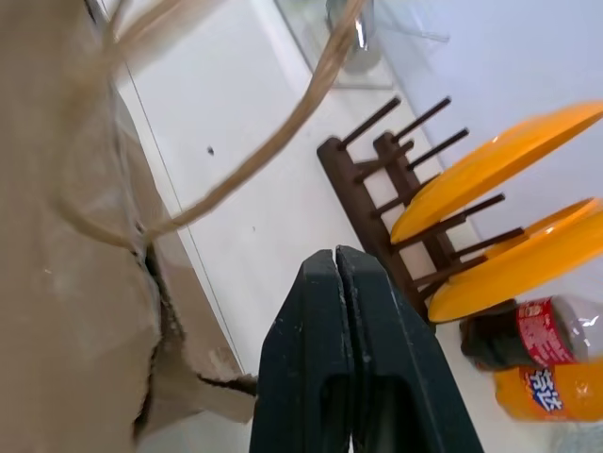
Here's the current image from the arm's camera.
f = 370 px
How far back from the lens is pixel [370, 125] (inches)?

14.2

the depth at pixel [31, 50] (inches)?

6.1

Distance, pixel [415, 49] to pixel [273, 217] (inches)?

14.0

